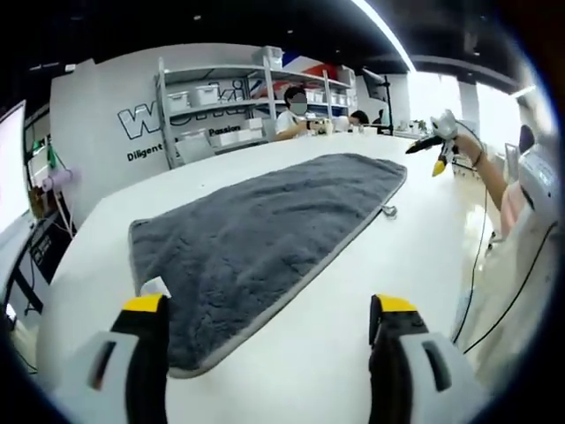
### What distance separates the point at (x=134, y=178) from the camera?
185.4 cm

### State how much farther from the camera the point at (x=327, y=60) is than the point at (x=207, y=336).
343.2 cm

### Looking at this photo, would you say the dark grey towel near (x=266, y=221) is nearer to the camera than the white table near (x=353, y=291)?
No

